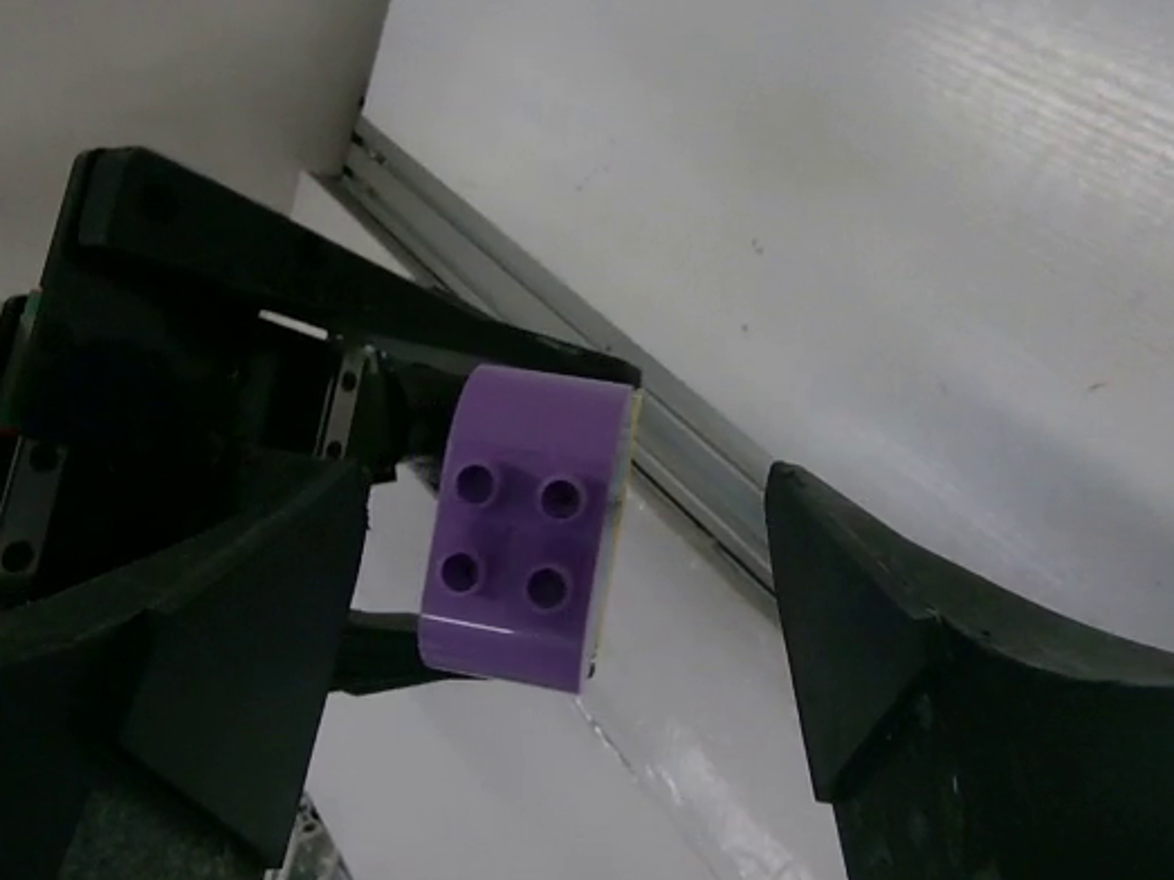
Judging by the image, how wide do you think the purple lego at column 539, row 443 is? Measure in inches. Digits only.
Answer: 1.2
